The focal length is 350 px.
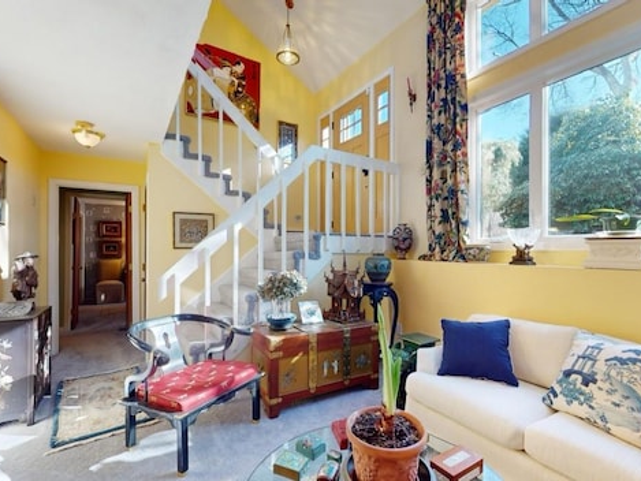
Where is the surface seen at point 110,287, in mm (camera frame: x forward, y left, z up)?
(7240, 4212, -944)

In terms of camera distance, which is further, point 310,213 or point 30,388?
point 310,213

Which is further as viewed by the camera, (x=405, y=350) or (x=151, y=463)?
(x=405, y=350)

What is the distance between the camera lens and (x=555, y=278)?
2.31 m

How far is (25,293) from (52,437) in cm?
110

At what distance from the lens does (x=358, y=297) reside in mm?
3115

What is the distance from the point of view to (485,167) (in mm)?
3220

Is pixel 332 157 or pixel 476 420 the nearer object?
pixel 476 420

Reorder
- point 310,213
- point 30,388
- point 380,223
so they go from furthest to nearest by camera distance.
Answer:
point 310,213 → point 380,223 → point 30,388

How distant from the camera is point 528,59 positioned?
2798 mm

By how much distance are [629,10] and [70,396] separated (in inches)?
192

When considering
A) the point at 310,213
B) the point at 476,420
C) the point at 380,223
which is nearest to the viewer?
the point at 476,420

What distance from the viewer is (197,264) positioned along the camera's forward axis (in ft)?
9.44

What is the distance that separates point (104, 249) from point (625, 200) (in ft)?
27.2

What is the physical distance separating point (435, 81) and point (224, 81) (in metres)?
3.04

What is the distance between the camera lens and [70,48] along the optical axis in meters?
2.06

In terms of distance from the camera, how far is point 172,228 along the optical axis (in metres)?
3.99

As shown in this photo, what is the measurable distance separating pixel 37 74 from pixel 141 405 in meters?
2.20

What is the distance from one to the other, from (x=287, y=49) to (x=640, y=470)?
438 centimetres

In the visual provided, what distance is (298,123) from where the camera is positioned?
5.76 metres

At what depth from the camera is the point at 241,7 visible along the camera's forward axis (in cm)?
502

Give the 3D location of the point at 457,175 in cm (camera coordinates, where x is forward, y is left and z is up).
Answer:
(311, -121, 57)

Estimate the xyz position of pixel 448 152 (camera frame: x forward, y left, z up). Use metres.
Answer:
(3.18, -1.17, 0.80)
